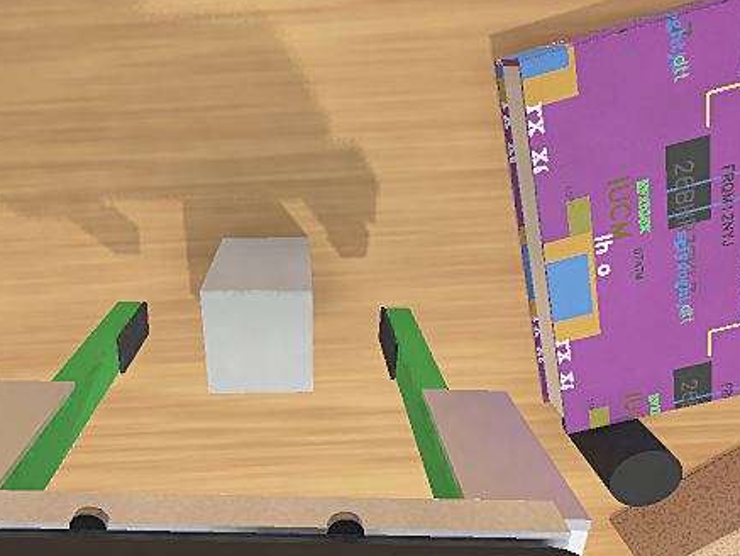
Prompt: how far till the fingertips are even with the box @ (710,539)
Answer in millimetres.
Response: Roughly 17 millimetres

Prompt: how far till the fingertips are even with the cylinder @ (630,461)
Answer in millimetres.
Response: Roughly 8 millimetres

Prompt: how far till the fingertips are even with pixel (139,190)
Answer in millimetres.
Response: Roughly 35 millimetres

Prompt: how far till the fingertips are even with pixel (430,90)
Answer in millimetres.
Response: Roughly 36 millimetres

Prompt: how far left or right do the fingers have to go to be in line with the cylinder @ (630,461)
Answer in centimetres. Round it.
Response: Right by 13 centimetres

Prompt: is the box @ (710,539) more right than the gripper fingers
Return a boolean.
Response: True

